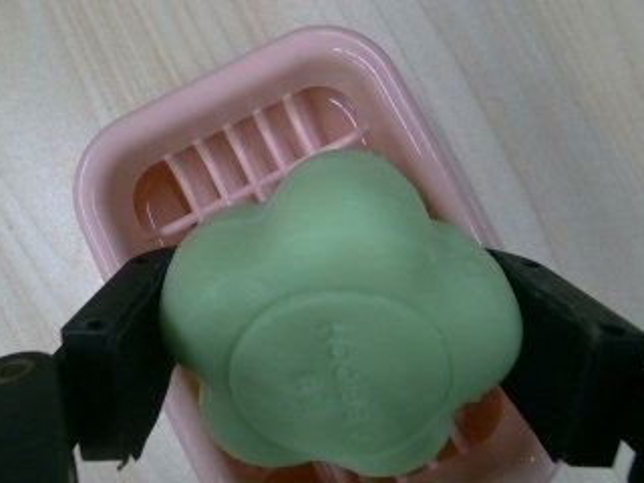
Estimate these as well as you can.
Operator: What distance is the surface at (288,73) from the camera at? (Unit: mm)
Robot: Its depth is about 102mm.
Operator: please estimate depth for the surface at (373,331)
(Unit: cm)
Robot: I'd say 6cm.
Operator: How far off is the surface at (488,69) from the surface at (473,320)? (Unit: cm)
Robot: Around 10cm.
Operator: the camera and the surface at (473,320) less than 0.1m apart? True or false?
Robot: True.
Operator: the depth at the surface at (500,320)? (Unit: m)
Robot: I'd say 0.07m.
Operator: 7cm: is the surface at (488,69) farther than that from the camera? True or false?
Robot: True.
